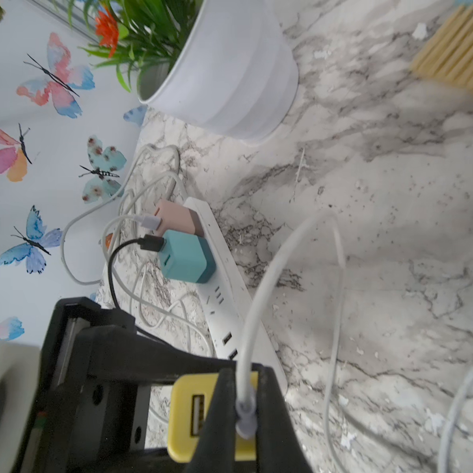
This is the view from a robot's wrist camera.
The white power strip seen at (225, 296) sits 23.5 centimetres from the camera.
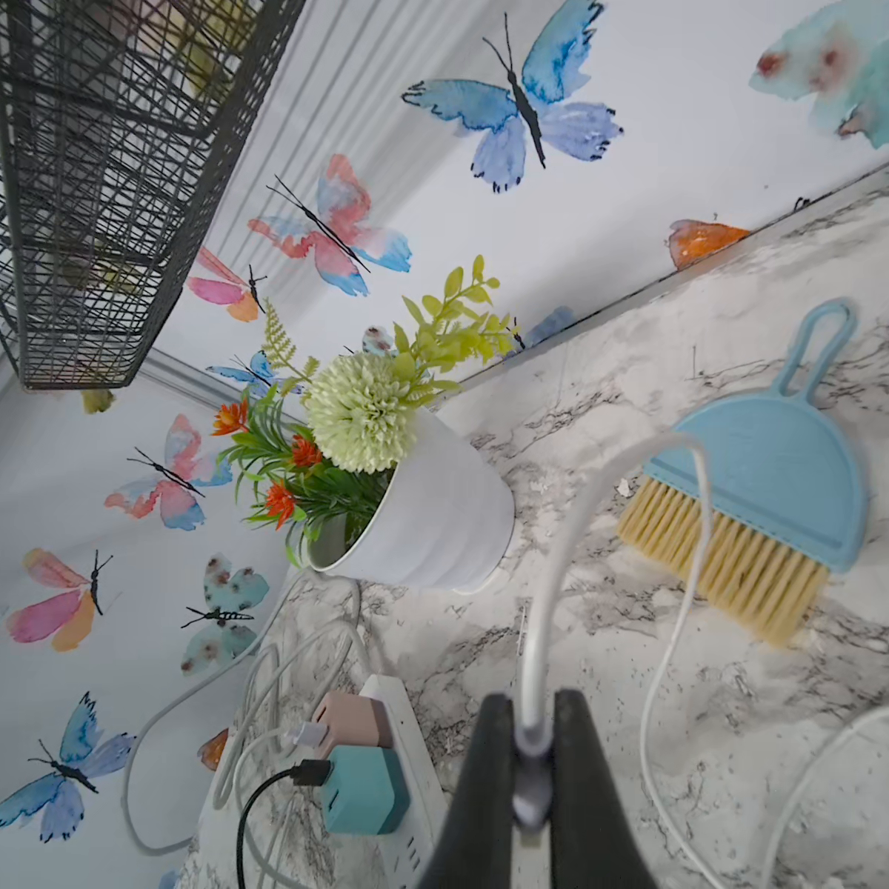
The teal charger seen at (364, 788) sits 30.2 centimetres from the camera.
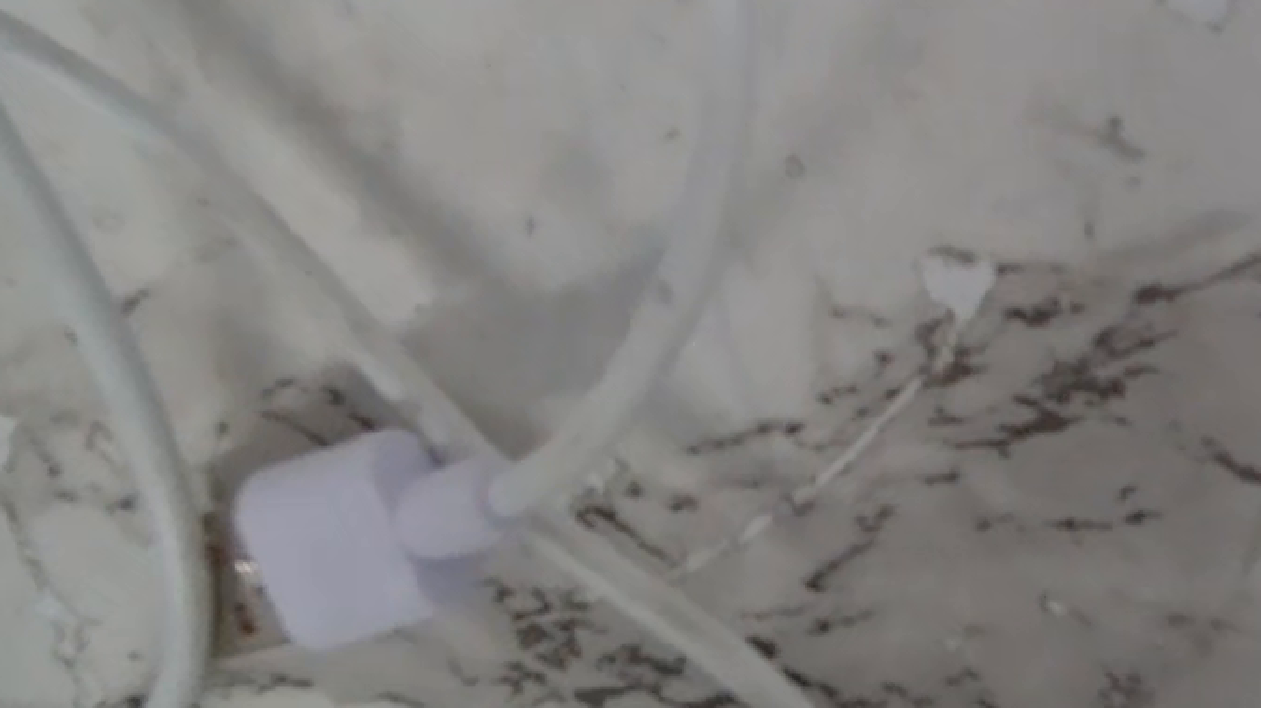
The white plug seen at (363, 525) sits 10.4 centimetres from the camera.
